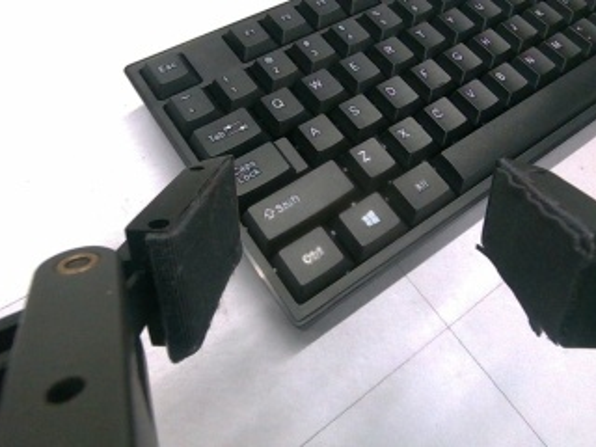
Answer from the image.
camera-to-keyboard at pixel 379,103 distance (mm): 161
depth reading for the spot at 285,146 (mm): 151
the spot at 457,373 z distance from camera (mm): 129
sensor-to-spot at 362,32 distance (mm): 174
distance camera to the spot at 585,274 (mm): 69
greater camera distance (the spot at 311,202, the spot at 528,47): spot at 528,47
